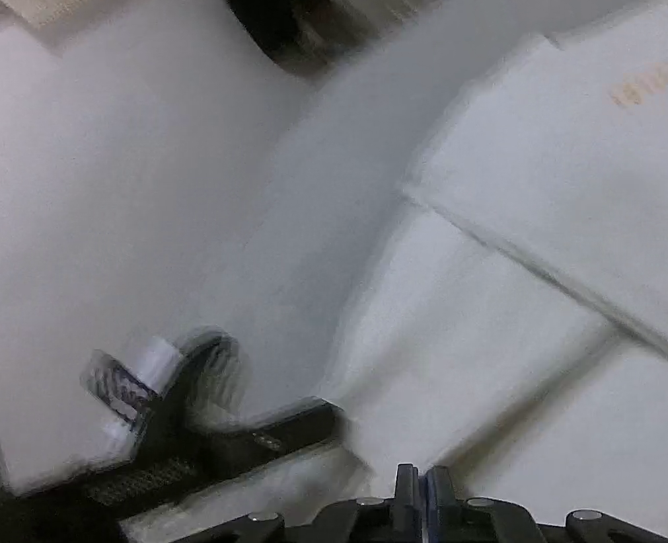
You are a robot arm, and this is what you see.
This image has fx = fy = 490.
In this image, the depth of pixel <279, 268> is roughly 0.553 m.
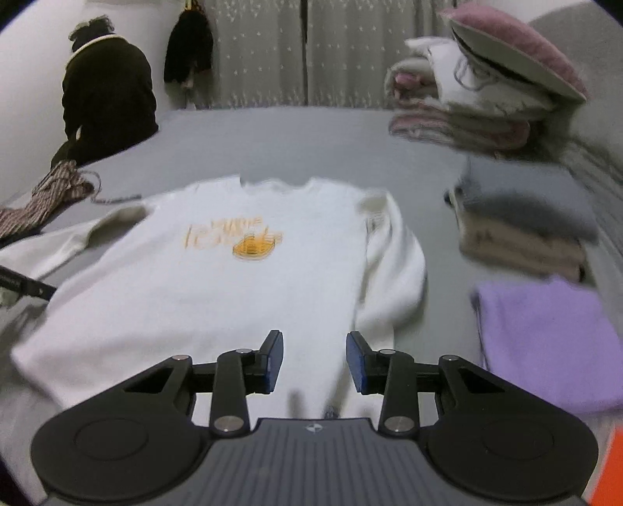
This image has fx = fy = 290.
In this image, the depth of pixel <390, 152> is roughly 0.664 m.
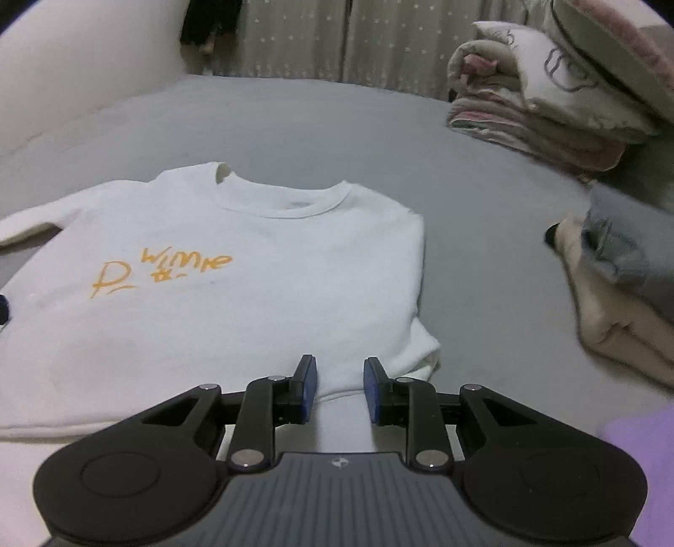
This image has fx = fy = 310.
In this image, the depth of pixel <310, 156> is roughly 0.405 m.
